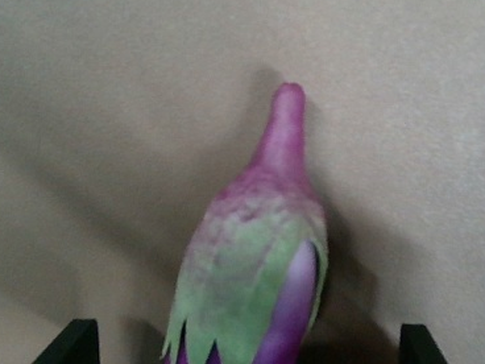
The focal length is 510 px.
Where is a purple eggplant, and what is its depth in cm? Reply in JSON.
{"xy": [256, 259], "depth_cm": 11.4}
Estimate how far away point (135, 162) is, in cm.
14.6
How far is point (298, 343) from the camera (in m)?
0.122
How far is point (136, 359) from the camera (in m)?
0.160
